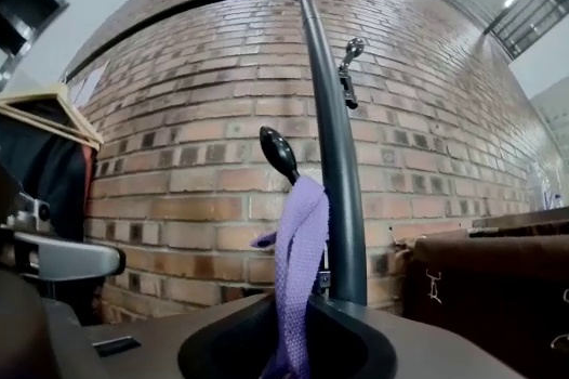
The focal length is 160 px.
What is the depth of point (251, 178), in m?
0.338
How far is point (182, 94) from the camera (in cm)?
35.9
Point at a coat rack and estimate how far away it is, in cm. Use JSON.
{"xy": [335, 205], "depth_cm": 10.9}
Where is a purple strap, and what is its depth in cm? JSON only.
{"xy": [298, 259], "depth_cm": 9.4}
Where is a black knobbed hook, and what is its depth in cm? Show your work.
Pixel: (279, 155)
Edges: (268, 161), (290, 146)
Apparent size = sqrt((290 - 268)^2 + (161 - 146)^2) = 27 px
Real size ≈ 2.0 cm
Depth = focal length * real size / apparent size = 160 * 2.0 / 27 = 11.9 cm
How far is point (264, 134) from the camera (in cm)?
11.8
